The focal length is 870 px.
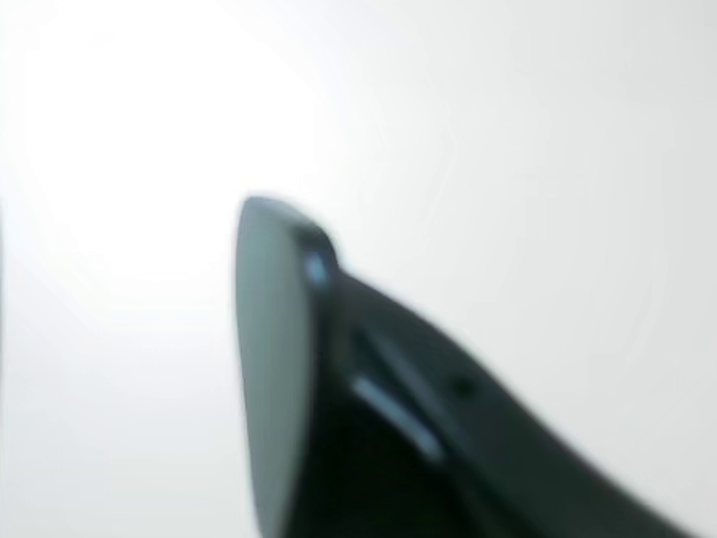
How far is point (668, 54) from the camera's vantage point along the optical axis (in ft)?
0.940

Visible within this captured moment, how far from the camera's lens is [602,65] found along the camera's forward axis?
0.283 meters

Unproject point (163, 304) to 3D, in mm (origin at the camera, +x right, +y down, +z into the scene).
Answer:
(-54, 10, 236)

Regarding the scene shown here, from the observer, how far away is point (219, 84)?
10.53 inches

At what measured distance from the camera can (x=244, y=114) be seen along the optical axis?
0.866ft

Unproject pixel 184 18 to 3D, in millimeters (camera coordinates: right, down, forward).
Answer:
(-56, -80, 277)

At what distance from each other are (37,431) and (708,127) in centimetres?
20.1

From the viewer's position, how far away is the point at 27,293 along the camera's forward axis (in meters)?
0.232

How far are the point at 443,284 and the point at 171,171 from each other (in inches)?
3.26

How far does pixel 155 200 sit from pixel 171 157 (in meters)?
0.015

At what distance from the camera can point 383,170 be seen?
0.260 m

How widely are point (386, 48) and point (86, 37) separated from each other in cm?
9.4

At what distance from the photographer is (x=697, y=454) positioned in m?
0.234

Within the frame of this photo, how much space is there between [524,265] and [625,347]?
0.104 feet

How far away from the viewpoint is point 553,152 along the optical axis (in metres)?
0.268

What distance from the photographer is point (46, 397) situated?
220 mm

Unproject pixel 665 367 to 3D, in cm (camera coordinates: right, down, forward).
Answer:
(7.2, 2.5, 24.1)

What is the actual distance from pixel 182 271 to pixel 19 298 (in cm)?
4.7
